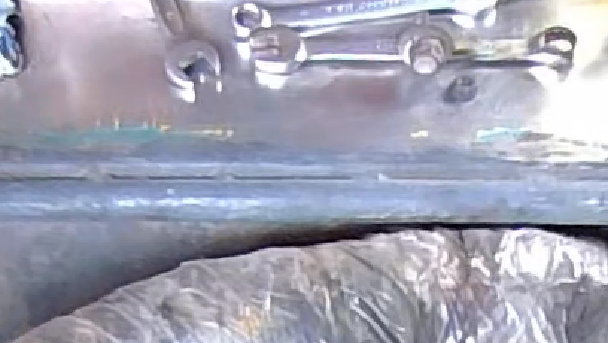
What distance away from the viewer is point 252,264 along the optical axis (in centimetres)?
34.7

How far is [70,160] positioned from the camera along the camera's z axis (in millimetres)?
372

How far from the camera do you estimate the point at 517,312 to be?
0.334 m

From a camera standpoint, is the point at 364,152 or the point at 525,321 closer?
the point at 525,321

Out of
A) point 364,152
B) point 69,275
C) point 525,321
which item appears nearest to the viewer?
point 525,321

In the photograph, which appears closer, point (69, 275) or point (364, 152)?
point (364, 152)

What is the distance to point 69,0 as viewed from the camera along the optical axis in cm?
43.1

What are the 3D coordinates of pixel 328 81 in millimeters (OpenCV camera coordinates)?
(11, -41, 402)

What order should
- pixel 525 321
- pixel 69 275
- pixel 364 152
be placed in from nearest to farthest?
pixel 525 321, pixel 364 152, pixel 69 275

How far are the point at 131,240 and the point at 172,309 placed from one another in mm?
85

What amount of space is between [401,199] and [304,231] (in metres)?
0.054

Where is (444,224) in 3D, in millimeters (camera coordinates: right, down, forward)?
(57, 21, 362)

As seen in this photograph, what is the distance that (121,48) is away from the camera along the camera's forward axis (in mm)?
415

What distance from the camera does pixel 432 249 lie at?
346 mm

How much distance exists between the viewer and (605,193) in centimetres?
36.0

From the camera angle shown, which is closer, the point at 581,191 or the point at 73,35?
the point at 581,191

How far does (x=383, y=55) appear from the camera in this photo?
40.4 centimetres

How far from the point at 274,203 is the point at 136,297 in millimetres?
68

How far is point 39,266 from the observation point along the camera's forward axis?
16.07 inches

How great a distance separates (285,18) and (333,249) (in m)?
0.125

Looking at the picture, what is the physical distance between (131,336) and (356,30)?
0.592 feet

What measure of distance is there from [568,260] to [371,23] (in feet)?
0.472

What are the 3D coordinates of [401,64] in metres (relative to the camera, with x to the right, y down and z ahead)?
(0.045, -0.049, 0.412)
